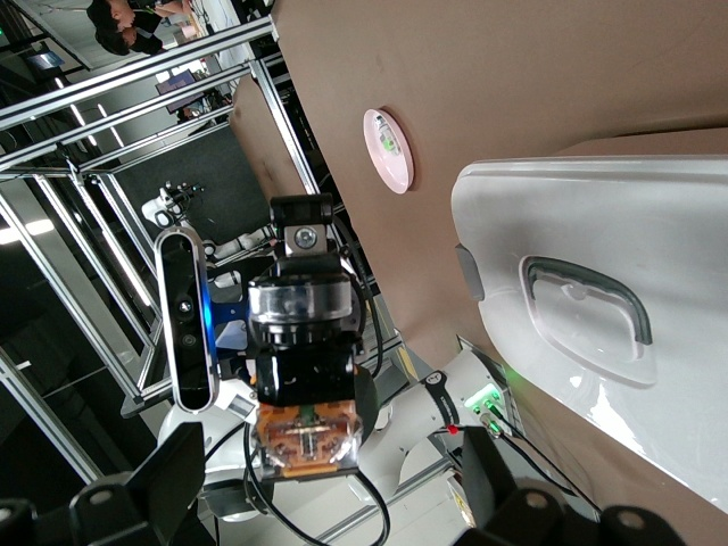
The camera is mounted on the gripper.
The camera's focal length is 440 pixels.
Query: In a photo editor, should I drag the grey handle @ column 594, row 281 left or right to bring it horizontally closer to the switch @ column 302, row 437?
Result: left
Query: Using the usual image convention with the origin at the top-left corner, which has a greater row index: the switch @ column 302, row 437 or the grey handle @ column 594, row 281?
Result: the switch
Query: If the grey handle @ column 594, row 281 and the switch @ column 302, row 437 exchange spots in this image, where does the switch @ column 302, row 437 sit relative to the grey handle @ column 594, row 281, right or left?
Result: right
